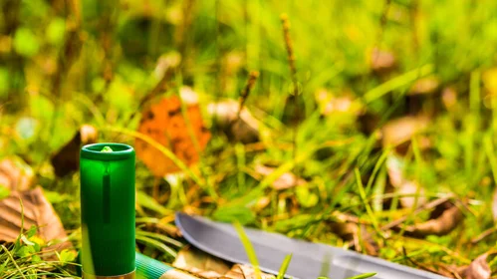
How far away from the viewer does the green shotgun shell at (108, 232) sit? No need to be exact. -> 0.38m
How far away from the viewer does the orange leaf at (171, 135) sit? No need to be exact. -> 0.53m
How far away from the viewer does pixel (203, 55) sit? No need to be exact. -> 0.69m
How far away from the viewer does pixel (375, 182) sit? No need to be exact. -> 0.54m
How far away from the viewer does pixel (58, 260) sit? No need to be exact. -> 0.44m
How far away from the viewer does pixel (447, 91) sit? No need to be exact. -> 0.65m
